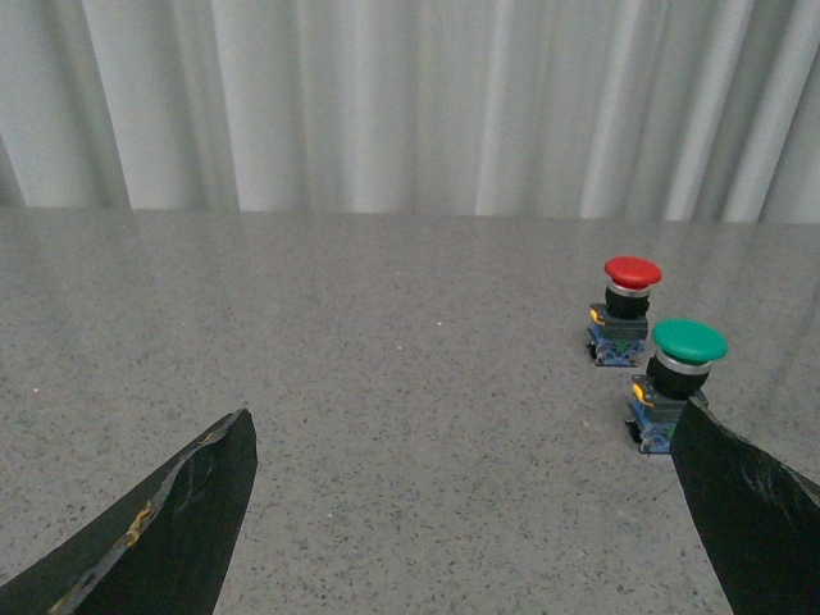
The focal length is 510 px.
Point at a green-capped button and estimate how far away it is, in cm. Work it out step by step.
Position in the image: (687, 340)
Endpoints: (655, 341), (725, 341)
Size in the image = 725 - 655 = 70 px
True size: about 3.5 cm
Depth = focal length * true size / size in the image = 510 * 3.5 / 70 = 25.5 cm
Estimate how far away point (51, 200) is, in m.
0.691
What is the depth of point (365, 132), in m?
0.633
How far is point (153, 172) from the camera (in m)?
0.669
